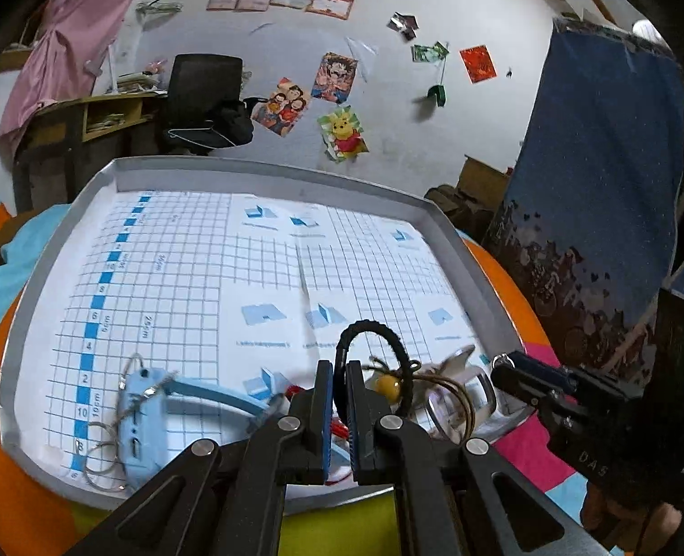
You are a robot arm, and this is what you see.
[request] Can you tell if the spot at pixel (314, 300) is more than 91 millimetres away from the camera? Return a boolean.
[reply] True
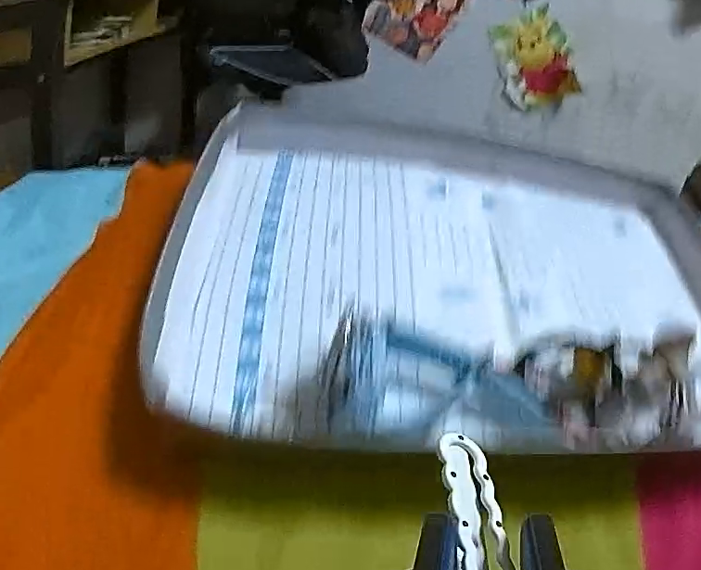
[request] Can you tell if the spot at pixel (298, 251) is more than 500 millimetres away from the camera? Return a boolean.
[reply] False
